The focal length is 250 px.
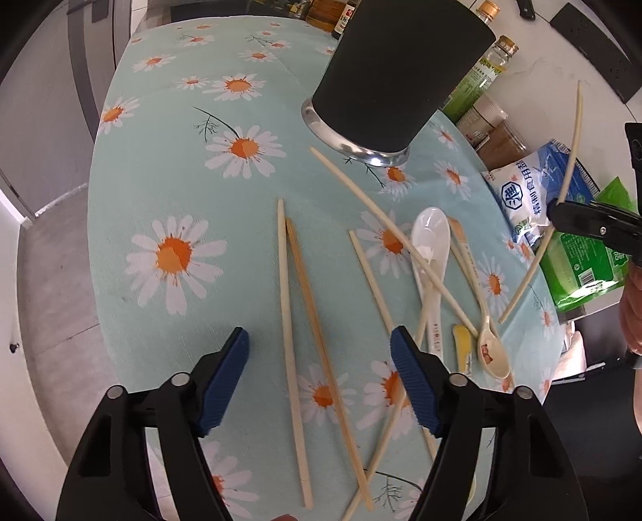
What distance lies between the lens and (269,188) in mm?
162

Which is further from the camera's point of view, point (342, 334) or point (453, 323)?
point (453, 323)

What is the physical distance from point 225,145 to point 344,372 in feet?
0.590

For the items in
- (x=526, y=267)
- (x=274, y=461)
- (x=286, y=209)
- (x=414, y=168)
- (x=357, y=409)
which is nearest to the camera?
(x=274, y=461)

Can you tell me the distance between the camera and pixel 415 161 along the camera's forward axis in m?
0.235

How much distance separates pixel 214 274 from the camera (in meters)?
0.129

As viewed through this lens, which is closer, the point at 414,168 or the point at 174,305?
the point at 174,305

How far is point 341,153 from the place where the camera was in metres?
0.199

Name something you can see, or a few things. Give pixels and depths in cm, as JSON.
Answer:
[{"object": "daisy tablecloth", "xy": [169, 160], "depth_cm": 14.3}, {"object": "wooden chopstick", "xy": [313, 313], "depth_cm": 14.1}, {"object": "white spoon", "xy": [429, 241], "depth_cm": 16.7}, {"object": "tall black utensil holder", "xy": [393, 80], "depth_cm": 13.5}, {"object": "beige bear-print spoon", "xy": [492, 345], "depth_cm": 17.5}, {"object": "pale chopstick", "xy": [287, 321], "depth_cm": 13.4}]

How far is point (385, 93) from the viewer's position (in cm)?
14.6

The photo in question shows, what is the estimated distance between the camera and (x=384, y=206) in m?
0.191

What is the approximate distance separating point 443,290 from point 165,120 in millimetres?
266

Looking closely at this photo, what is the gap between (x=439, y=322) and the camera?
160 millimetres

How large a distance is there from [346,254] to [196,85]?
235mm

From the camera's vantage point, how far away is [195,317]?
11.8 centimetres

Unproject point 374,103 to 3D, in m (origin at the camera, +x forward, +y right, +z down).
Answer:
(0.157, 0.040, -0.127)

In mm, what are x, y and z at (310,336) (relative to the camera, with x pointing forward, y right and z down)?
(135, -7, 38)

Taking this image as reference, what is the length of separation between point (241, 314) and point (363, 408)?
90 mm
